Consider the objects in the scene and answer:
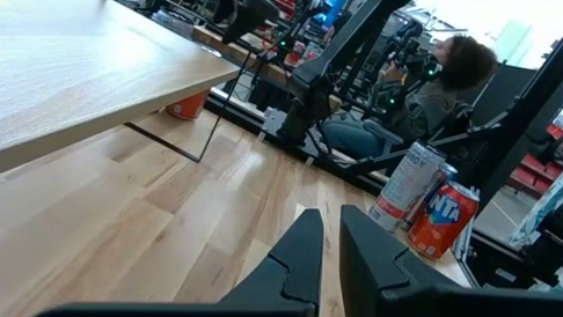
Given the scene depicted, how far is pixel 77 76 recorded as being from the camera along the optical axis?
22.5 centimetres

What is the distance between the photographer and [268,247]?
1.416ft

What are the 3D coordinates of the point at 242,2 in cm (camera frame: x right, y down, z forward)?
(-5.5, -22.2, 53.7)

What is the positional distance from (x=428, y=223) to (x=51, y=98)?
0.559 meters

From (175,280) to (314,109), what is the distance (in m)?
0.479

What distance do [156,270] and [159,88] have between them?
0.514 feet

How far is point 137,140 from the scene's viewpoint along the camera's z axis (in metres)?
0.510

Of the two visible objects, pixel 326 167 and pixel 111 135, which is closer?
pixel 111 135

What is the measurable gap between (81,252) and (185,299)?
0.301 ft

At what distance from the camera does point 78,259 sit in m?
0.295

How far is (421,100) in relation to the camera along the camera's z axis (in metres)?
1.917

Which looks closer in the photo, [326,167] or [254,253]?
[254,253]

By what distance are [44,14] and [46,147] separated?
191 mm

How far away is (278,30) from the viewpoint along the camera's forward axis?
2.157m

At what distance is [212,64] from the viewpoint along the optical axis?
43.2 cm

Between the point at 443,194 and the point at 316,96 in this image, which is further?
the point at 316,96

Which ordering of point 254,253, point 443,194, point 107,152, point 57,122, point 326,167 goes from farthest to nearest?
point 326,167, point 443,194, point 107,152, point 254,253, point 57,122

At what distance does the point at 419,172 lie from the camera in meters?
0.594

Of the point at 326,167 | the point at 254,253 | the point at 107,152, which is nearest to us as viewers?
the point at 254,253

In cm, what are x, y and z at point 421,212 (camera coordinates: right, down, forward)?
(23.6, 9.1, 62.8)

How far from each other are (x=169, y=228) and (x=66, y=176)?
0.114 metres

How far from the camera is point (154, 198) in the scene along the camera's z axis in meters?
0.413

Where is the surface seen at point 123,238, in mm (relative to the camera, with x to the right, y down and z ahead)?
(-142, 72, 338)
